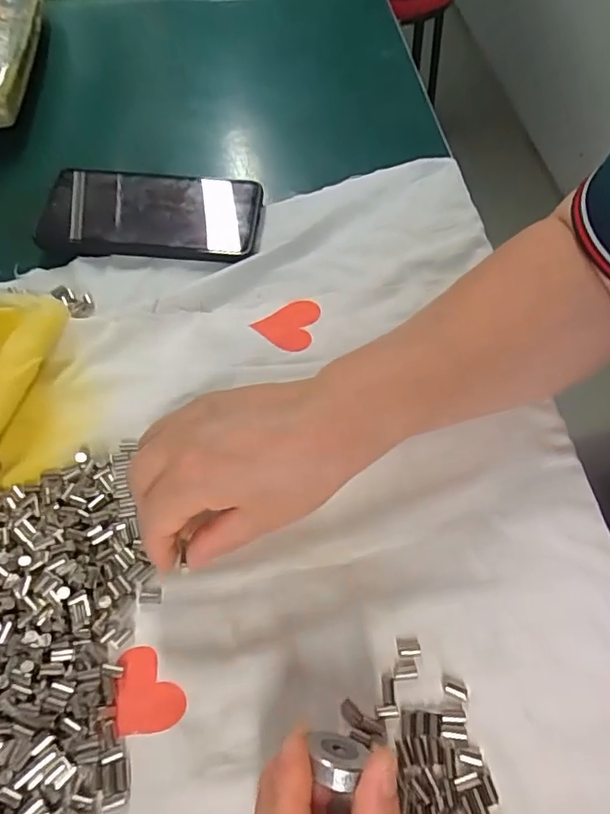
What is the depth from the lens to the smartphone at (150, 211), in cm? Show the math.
Edges: (39, 217), (262, 215)
Physical size parallel to the image plane: about 16.9 cm
Size in the image = sqrt((262 - 39)^2 + (217 - 215)^2) = 223 px
Focal length: about 540 px
Distance = focal length * physical size / size in the image = 540 * 16.9 / 223 = 40.9 cm
